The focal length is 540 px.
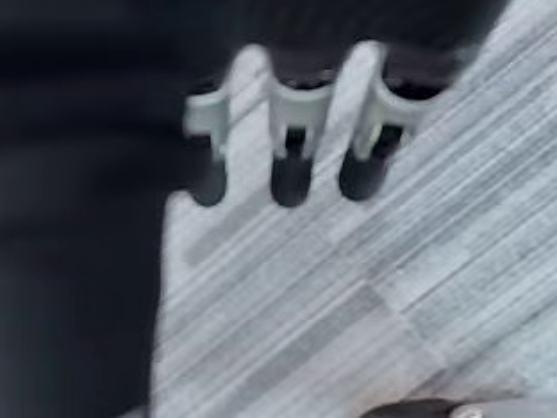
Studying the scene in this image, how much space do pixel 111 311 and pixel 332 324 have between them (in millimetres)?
558

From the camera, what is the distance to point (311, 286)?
62.2 centimetres

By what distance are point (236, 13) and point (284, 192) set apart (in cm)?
14.9

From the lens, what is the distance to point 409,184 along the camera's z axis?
0.646 metres

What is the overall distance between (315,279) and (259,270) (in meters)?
0.069

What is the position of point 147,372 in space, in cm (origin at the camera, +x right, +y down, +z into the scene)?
(-1.6, 2.0, 6.2)

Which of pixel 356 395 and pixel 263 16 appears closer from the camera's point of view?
pixel 263 16

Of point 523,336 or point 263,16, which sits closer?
point 263,16

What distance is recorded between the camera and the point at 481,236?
0.599 metres

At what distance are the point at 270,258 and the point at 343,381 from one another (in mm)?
171

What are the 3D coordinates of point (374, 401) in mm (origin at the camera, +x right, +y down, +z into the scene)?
(100, 199, 550)

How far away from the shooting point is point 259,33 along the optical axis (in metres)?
0.092

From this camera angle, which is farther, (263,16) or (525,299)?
(525,299)

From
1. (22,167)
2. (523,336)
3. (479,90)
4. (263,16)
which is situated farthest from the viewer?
(479,90)

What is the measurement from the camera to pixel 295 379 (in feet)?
1.897

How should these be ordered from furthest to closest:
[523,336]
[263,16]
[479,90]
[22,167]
[479,90]
[523,336]
[263,16]
[22,167]

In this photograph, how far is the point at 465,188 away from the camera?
627mm

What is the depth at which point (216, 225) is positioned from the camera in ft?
2.261

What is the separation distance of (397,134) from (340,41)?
72 mm

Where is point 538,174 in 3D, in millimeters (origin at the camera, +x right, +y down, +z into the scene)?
(267, -31, 615)

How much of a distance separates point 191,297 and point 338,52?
0.578 m

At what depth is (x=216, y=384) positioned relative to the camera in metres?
0.598

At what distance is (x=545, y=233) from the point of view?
0.585m
